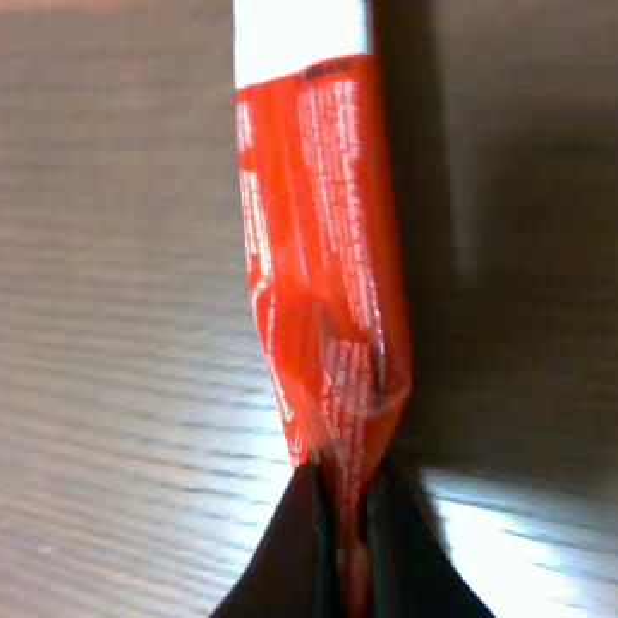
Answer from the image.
Operator: how much further forward from the jaw tips to the red sachet at (315,258)
(Unit: centimetres)
Robot: 1.1 cm
Operator: Could you work out how far sideways the hand needs to shift to line up with the red sachet at (315,258) in centimetres?
Robot: left 0.3 cm
Operator: Along the gripper's own up/down axis, how far is the red sachet at (315,258) from the gripper's pointing line?
Options: up 4.2 cm | down 4.2 cm
Robot: up 4.2 cm
